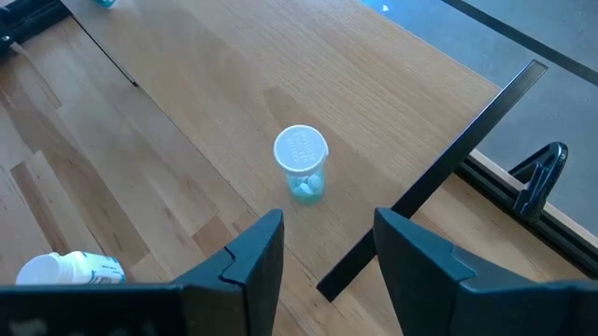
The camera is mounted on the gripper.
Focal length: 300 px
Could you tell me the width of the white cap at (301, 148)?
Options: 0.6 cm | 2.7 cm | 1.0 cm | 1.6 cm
2.7 cm
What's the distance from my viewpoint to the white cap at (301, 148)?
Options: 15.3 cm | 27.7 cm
15.3 cm
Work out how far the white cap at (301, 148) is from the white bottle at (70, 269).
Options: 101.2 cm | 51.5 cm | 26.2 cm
26.2 cm
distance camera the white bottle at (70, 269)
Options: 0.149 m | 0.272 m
0.272 m
